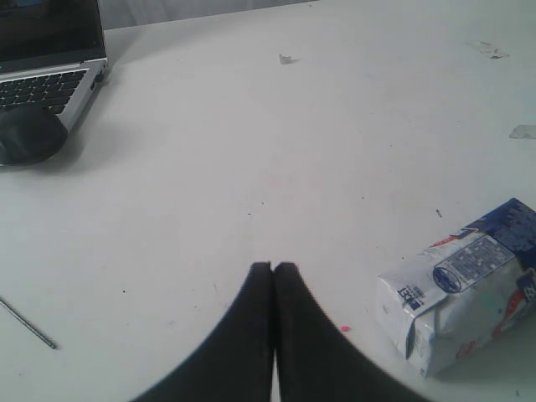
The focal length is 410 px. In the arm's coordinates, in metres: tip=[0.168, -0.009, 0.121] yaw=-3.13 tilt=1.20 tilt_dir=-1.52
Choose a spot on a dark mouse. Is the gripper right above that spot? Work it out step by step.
Dark mouse: at (32, 131)
Going straight down, the gripper lands: below the image
Offset right in the image ≈ -0.234 m
Offset up in the image ≈ 0.258 m
Image right, in the arm's axes = (cos(yaw), sin(yaw)) = (cos(-3.13), sin(-3.13)) = (-1.000, -0.012)
Image up, in the arm's axes = (-sin(yaw), cos(yaw)) = (0.012, -1.000)
Move = offset right × image right + offset up × image up = -0.234 × (-1.000, -0.012) + 0.258 × (0.012, -1.000) = (0.237, -0.255) m
New position = tip + move = (0.168, -0.009) + (0.237, -0.255) = (0.405, -0.264) m
Distance to move = √(0.237² + (-0.255)²) = 0.348 m
Lined up (within 0.02 m)? 0.348 ≥ 0.02, so no
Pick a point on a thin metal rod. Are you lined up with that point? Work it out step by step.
Thin metal rod: at (21, 320)
Going straight down, the gripper lands: below the image
Offset right in the image ≈ -0.180 m
Offset up in the image ≈ 0.078 m
Image right, in the arm's axes = (cos(yaw), sin(yaw)) = (cos(-3.13), sin(-3.13)) = (-1.000, -0.012)
Image up, in the arm's axes = (-sin(yaw), cos(yaw)) = (0.012, -1.000)
Move = offset right × image right + offset up × image up = -0.180 × (-1.000, -0.012) + 0.078 × (0.012, -1.000) = (0.181, -0.076) m
New position = tip + move = (0.168, -0.009) + (0.181, -0.076) = (0.349, -0.085) m
Distance to move = √(0.181² + (-0.076)²) = 0.196 m
Lined up (within 0.02 m)? 0.196 ≥ 0.02, so no
